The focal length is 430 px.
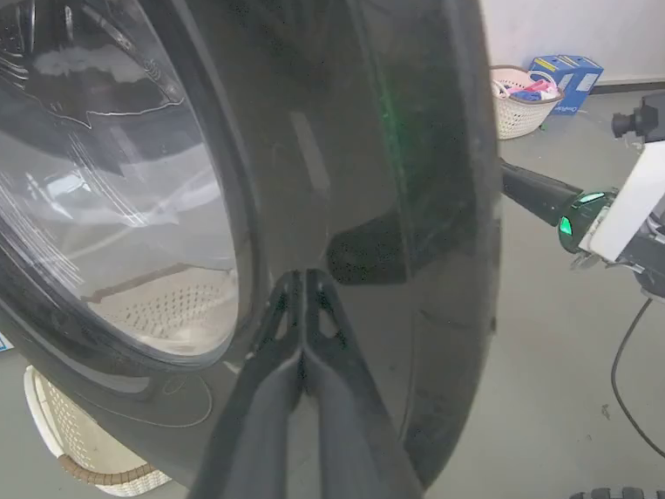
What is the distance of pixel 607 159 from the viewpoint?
1.685 m

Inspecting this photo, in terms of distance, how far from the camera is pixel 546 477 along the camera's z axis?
0.700 metres

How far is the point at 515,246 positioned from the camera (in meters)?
1.118

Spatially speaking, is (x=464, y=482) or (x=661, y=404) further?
(x=661, y=404)

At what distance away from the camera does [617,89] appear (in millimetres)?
2341

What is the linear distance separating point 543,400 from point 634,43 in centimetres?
218.9

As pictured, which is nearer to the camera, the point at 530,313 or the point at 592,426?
the point at 592,426

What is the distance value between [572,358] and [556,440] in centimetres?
20.4

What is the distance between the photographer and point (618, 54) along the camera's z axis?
2162mm

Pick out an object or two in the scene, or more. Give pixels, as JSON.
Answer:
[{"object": "door", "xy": [364, 127]}]

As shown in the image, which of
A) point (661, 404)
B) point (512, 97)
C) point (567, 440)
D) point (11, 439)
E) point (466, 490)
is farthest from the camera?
point (512, 97)

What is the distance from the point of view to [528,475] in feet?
2.291

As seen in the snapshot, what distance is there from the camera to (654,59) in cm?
237.5

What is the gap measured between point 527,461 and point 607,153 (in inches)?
57.20

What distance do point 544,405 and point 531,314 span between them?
0.222m

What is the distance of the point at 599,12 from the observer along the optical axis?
1852mm

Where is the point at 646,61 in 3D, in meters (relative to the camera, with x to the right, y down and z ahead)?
(1.693, -1.016, 2.342)

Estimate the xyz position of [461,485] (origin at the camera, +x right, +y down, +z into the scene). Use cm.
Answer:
(20.0, 36.9, 66.3)
